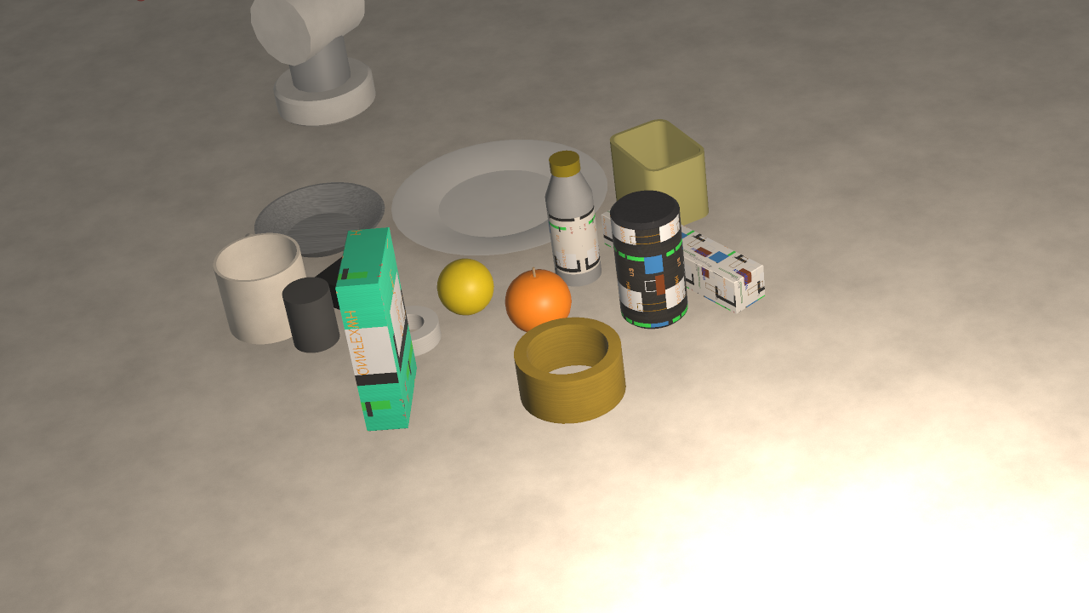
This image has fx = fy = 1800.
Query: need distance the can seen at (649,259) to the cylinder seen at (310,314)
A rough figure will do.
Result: 0.3 metres
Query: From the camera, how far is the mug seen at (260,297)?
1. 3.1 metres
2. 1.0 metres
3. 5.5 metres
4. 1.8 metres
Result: 4.
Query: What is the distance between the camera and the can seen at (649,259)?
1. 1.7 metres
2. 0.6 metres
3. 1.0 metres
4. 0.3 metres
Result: 1.
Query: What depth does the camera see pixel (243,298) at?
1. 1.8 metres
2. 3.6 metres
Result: 1.
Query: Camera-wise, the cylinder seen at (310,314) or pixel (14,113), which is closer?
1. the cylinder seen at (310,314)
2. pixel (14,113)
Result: 1.
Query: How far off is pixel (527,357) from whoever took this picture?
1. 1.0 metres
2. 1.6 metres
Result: 2.
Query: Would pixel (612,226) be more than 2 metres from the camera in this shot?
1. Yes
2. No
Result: 2.
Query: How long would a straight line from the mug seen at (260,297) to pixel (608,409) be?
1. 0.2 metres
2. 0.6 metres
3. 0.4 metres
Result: 3.
